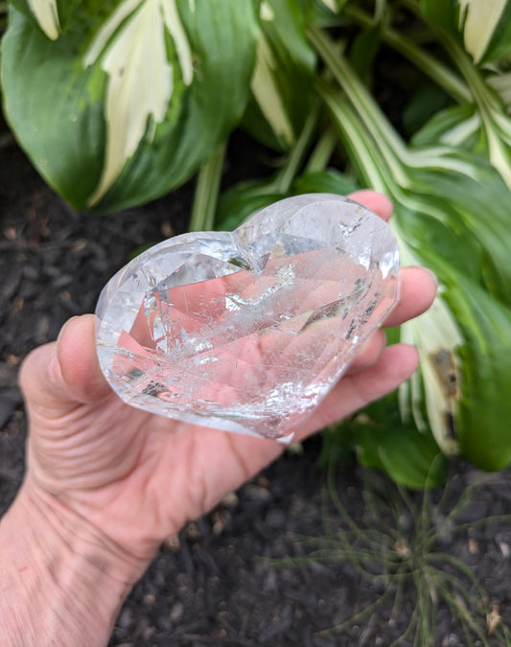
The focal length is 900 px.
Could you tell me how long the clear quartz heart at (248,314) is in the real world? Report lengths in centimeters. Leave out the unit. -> 10.0
